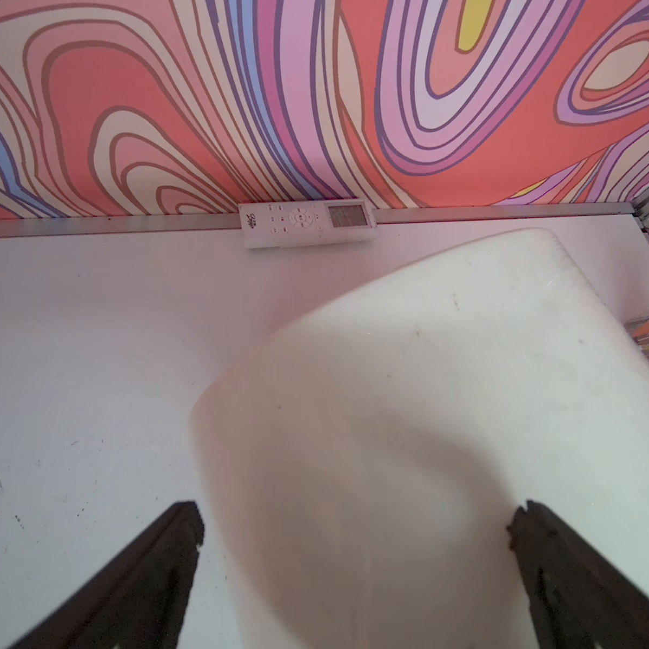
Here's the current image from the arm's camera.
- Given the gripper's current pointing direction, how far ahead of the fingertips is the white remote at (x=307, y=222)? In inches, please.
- 13.7 in
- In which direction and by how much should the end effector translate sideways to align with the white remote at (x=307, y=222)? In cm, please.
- left 5.3 cm
